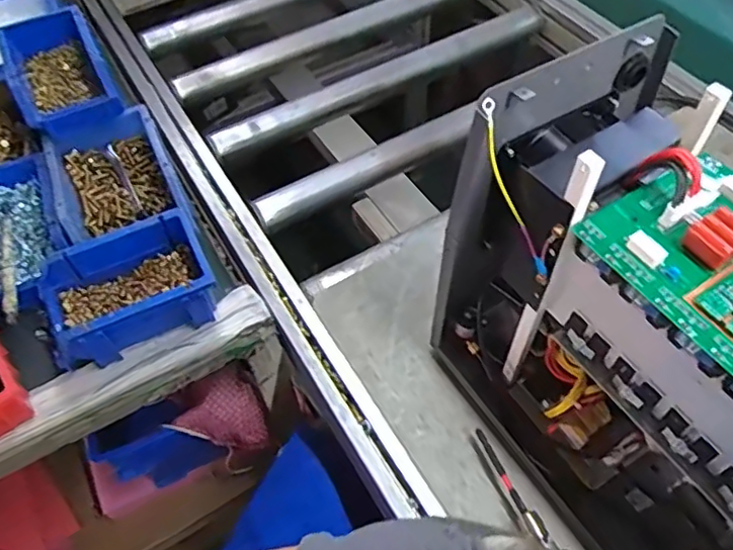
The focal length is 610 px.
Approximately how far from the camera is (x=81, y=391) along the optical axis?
582mm

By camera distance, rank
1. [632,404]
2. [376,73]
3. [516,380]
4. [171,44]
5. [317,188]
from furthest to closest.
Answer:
[171,44] → [376,73] → [317,188] → [516,380] → [632,404]

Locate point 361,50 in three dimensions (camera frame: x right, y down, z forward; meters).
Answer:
(-0.008, -0.395, 1.060)

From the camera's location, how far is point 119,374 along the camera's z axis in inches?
23.10

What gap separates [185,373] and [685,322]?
45.2 centimetres

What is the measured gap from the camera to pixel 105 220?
2.210ft

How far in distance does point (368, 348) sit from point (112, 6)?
81.2 cm

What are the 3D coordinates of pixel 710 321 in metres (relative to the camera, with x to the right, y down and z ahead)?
(0.198, 0.027, 0.349)

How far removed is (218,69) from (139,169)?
0.305 meters

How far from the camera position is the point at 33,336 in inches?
24.21

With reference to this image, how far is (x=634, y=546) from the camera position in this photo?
0.506 m

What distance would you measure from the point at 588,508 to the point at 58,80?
74.9 cm

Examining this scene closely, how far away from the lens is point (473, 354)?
60.3cm

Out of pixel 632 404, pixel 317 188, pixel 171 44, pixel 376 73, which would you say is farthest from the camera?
pixel 171 44

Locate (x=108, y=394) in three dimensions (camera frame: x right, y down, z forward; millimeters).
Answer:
(-245, 114, 575)

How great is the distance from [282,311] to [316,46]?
1.747ft

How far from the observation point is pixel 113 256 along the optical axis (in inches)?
23.89

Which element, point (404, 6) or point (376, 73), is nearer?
point (376, 73)

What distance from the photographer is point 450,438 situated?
1.858ft

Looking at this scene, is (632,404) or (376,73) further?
(376,73)

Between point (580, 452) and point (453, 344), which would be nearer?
point (580, 452)

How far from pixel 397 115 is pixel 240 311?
52.1 cm

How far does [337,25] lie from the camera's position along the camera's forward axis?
0.989m
